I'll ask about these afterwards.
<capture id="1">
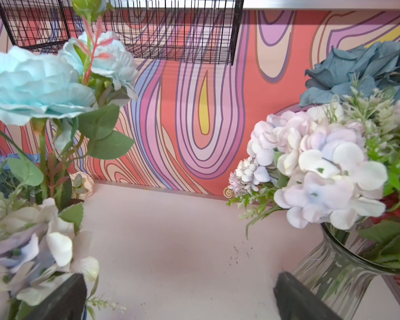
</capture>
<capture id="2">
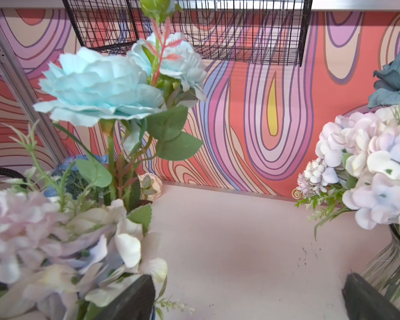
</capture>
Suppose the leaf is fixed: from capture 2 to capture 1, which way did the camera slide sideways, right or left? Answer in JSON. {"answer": "right"}
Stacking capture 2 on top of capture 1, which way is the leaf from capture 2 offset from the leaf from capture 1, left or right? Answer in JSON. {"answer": "right"}
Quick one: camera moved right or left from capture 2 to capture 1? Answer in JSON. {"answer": "right"}
